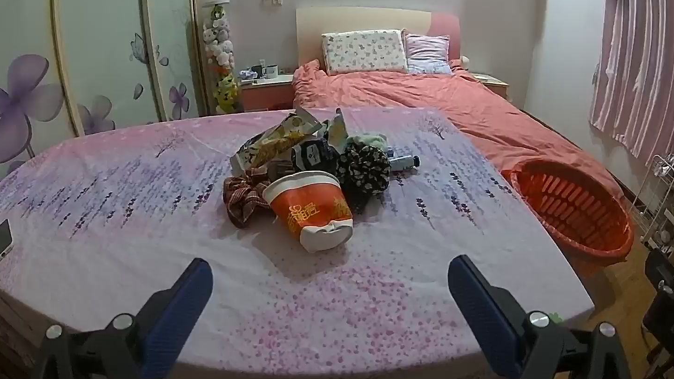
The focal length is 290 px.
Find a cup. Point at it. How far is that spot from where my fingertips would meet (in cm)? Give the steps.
Where the fingertips would meet: at (331, 258), depth ≈ 13.1 cm
Cup: at (308, 201), depth ≈ 29.1 cm
Forward = object depth - fingertip depth = 29.1 - 13.1 = 16.0 cm
Right of the fingertips ≈ -2.3 cm
Down from the fingertips ≈ -1.6 cm
Distance = √(forward² + right² + down²) = √(16.0² + (-2.3)² + (-1.6)²) = 16.2 cm
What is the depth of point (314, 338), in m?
0.200
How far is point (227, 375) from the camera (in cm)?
17.3
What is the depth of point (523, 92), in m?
2.548
